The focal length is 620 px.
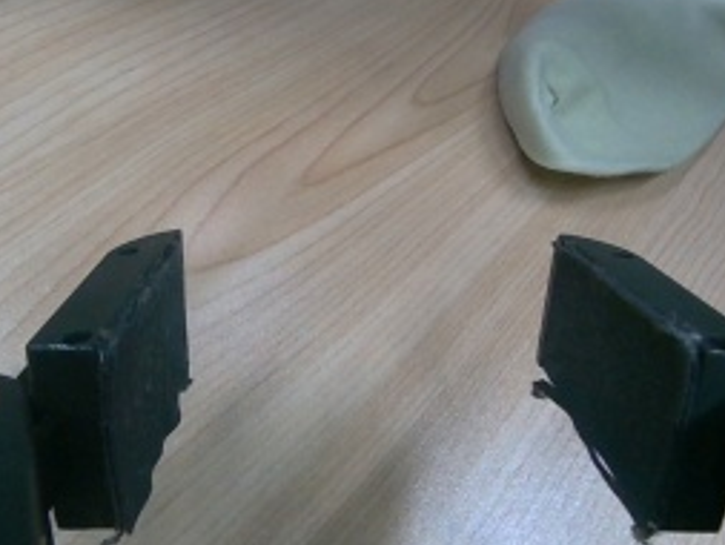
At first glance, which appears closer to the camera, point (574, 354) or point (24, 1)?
point (574, 354)

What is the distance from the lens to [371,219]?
15.6cm

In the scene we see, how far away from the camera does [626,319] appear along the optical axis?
0.081 m

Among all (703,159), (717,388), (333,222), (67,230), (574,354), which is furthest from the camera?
(703,159)

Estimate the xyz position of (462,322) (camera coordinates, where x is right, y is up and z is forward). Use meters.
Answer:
(0.023, -0.011, 0.146)

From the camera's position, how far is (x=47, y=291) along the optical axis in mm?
122

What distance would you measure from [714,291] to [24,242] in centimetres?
17.3

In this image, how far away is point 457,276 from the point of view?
0.153 m

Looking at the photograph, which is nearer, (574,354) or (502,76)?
(574,354)

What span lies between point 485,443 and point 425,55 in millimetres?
125

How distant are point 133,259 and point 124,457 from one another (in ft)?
0.094

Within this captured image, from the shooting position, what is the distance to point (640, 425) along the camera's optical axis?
0.258ft

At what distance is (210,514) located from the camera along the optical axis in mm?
108

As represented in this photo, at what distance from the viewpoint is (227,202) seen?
14.7cm

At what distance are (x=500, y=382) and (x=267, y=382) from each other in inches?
2.02

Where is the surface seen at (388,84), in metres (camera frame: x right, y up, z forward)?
(0.007, 0.056, 0.187)

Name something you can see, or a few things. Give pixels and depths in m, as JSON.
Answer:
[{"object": "pale green sock", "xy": [657, 50], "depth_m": 0.230}]

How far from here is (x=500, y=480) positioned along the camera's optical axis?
0.418 feet
